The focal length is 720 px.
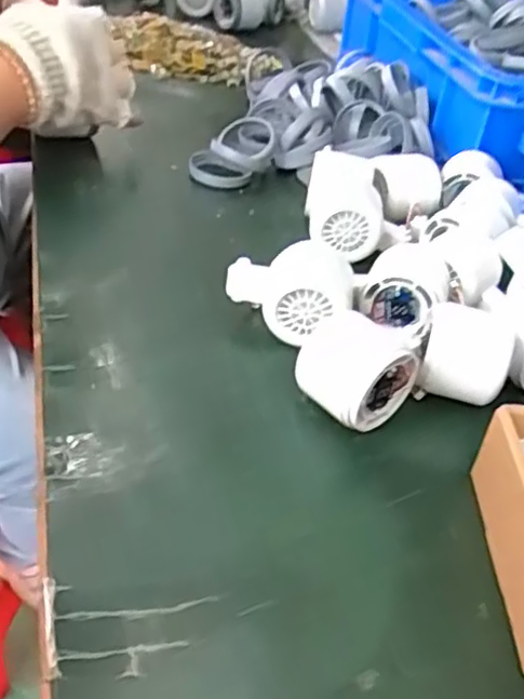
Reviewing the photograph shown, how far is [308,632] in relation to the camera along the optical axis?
316mm

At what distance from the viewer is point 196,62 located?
89.9cm

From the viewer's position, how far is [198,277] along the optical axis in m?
0.54

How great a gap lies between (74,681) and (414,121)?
617mm

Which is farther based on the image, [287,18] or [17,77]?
[287,18]

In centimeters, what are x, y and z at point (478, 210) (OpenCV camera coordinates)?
(17.7, -11.4, 58.7)

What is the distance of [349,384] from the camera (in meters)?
0.41

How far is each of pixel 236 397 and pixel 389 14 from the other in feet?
1.96

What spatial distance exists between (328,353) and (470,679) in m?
0.19

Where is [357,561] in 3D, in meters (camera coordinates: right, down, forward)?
(0.048, 0.107, 0.355)

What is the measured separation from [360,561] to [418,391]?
0.14m

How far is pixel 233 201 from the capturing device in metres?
0.66

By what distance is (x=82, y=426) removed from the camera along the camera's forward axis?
0.40m

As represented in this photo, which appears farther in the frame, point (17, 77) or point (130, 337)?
point (17, 77)

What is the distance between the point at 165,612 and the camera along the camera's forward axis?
31.4 centimetres

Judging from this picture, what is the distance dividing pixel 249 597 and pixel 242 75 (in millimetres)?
743

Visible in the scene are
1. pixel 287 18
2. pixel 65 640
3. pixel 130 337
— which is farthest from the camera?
pixel 287 18

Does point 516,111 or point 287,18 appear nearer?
point 516,111

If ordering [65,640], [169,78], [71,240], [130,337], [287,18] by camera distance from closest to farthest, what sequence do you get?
1. [65,640]
2. [130,337]
3. [71,240]
4. [169,78]
5. [287,18]

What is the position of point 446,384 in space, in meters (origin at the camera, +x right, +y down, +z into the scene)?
(0.116, 0.022, 0.445)

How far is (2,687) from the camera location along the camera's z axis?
98.8 cm

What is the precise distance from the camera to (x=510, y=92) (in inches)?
25.89

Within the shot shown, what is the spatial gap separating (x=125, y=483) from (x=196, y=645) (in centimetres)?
10.0
